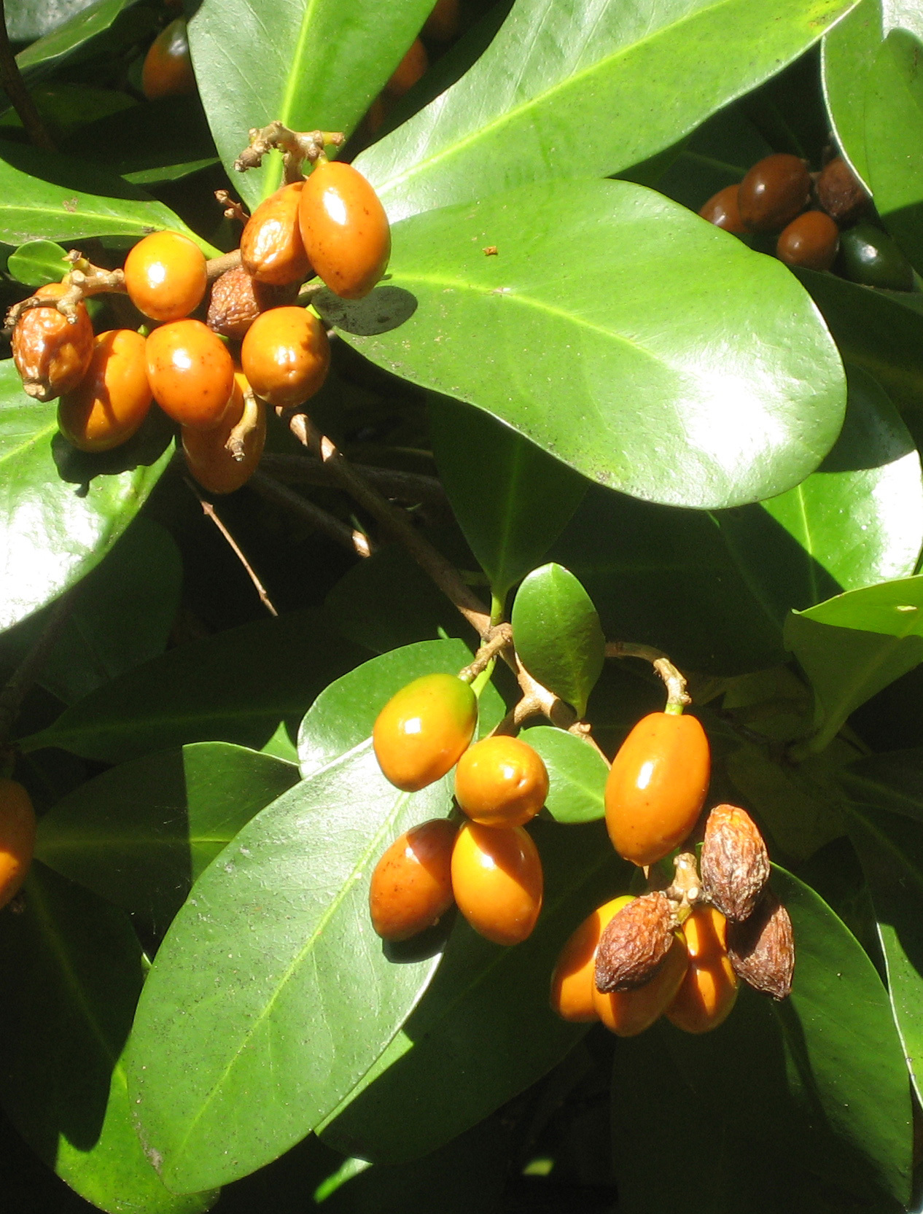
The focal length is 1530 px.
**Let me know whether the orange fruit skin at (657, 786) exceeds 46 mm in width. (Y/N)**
N

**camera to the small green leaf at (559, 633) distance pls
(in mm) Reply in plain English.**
Roughly 332 mm.

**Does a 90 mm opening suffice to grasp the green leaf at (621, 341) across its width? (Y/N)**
Y

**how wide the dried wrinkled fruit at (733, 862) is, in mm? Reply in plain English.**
I'd say 14 mm.

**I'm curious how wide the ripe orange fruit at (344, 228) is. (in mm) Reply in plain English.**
Approximately 18 mm.

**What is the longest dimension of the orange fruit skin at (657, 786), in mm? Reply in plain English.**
My estimate is 30 mm.

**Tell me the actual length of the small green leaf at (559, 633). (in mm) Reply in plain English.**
34 mm.

